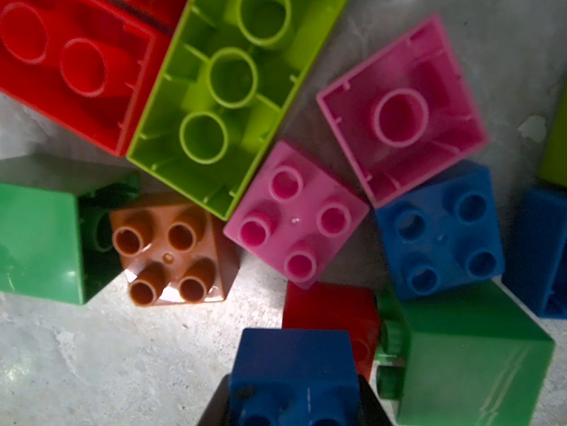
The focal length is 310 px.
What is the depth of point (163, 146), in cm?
9.1
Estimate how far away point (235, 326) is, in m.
0.13
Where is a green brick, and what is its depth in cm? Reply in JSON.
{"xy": [26, 208], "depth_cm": 8.3}
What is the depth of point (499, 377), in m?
0.09
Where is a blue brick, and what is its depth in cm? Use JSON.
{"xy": [292, 378], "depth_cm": 7.6}
